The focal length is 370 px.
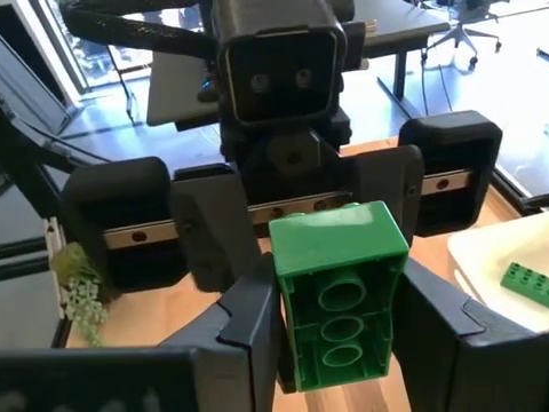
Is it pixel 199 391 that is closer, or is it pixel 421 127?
pixel 199 391

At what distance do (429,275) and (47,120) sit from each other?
335.5cm

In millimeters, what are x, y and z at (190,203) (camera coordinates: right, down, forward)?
(-30, -1, 136)

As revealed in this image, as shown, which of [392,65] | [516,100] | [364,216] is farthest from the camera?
[392,65]

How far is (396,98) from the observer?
2.773 meters

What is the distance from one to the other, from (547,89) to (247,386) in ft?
11.295

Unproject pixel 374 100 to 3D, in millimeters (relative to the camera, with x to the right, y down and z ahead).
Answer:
(781, -822, 2833)

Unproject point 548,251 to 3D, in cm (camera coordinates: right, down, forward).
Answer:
(40.2, 6.6, 51.6)

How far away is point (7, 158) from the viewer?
0.496 m

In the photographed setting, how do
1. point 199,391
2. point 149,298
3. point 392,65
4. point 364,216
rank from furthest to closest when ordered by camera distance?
point 392,65 → point 149,298 → point 364,216 → point 199,391

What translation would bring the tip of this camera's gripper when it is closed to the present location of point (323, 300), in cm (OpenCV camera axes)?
(-0.4, 0.5, -1.4)

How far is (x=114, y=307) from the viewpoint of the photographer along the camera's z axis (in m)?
0.571

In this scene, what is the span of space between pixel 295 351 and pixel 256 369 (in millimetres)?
40

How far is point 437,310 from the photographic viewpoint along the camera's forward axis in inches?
2.70

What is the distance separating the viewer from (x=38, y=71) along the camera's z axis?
2.997m

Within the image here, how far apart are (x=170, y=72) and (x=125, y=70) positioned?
2679 mm

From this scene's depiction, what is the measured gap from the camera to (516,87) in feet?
8.978

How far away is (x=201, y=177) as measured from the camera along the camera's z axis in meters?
0.139

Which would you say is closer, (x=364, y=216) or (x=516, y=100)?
(x=364, y=216)

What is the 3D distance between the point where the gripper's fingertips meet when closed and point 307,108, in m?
0.067

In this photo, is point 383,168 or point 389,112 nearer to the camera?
point 383,168

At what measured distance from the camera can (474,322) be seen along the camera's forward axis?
0.209 feet

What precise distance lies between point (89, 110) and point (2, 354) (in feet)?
12.097

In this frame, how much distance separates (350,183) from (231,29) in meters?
0.069

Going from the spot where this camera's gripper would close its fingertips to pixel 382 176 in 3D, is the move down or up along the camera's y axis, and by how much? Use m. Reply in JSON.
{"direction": "up", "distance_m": 0.030}

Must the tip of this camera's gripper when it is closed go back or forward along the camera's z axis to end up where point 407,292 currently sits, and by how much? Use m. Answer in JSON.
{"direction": "back", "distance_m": 0.026}

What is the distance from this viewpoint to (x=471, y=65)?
2972 mm
